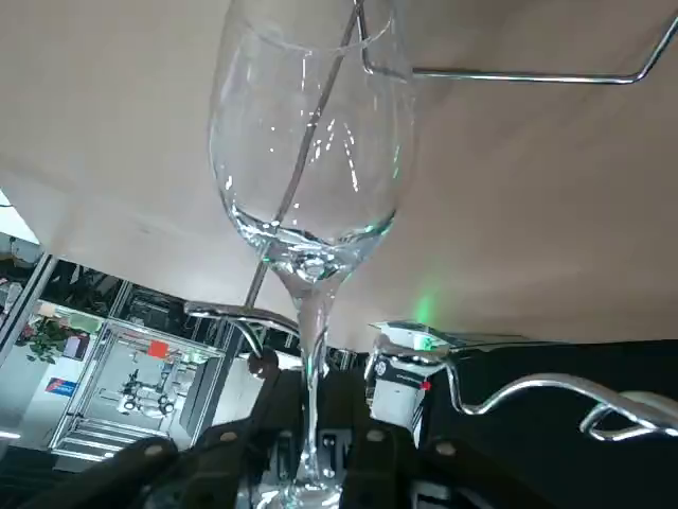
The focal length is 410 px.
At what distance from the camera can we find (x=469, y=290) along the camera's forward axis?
0.751 metres

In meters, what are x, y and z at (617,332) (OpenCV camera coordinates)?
(0.520, 0.140, 0.770)

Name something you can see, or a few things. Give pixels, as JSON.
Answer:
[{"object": "clear glass goblet", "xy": [307, 159]}]

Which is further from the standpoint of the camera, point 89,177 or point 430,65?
point 89,177

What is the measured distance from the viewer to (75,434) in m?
4.092

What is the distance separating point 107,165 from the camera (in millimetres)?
628

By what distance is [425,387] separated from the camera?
1.083m

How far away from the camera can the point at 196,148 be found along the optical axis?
519 mm

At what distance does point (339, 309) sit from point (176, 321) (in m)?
4.065

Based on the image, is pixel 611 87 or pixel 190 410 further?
pixel 190 410

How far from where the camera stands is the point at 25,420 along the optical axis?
20.233ft

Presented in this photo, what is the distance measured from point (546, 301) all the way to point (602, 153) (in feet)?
1.363

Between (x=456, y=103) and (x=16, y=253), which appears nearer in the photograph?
(x=456, y=103)

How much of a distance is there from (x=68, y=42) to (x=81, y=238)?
2.648 feet

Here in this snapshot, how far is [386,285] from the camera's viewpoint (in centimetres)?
84.3

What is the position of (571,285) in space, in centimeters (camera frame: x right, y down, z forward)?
(35.4, 4.2, 63.0)

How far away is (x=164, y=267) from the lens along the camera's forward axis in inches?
45.70

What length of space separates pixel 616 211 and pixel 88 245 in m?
1.206
